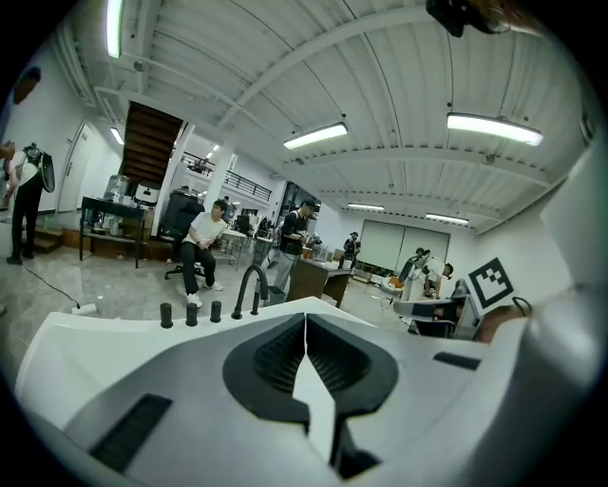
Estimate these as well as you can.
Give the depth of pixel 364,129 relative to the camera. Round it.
184 centimetres

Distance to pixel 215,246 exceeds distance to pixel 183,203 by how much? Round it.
94 centimetres

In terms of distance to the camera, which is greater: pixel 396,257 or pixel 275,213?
Pixel 275,213

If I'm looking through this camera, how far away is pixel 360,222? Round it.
515 centimetres

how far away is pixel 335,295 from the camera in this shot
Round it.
223 centimetres

